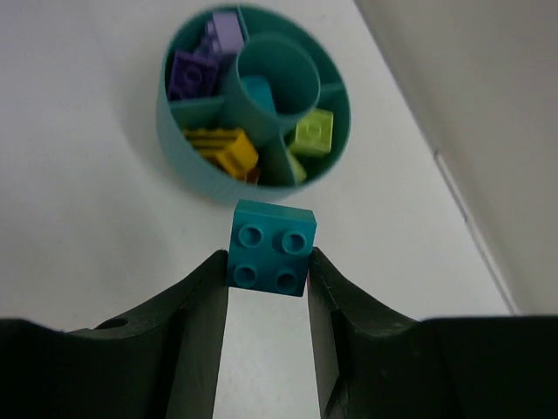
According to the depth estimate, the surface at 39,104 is 0.275 metres from the camera.
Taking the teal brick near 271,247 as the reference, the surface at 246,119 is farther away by 0.111 metres.
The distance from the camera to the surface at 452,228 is 0.439 metres.
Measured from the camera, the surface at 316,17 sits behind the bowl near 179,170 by 0.144 metres.
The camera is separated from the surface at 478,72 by 0.400 metres.
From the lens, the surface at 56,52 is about 0.287 metres away.
